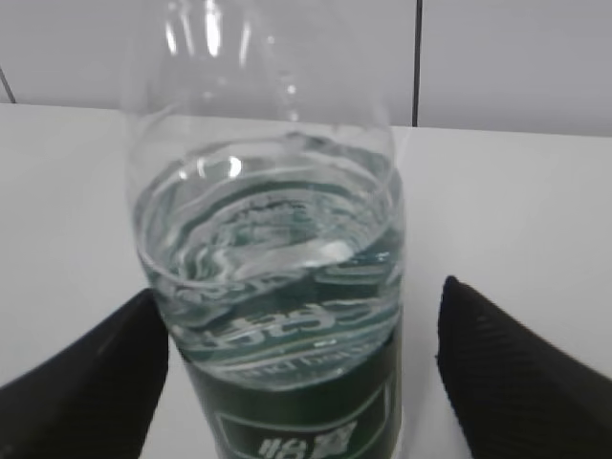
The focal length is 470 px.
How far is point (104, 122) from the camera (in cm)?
41.3
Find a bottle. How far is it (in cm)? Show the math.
Position in the image: (269, 219)
Edges: (134, 229), (403, 229)
Span in pixels = 403 - 134 = 269 px
True span ≈ 15.8 cm
Distance from the camera = focal length · true span / span in pixels = 470 · 15.8 / 269 = 27.6 cm
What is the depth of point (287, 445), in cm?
11.0
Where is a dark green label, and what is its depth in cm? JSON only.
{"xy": [347, 416], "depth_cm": 10.7}
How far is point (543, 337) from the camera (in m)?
0.194
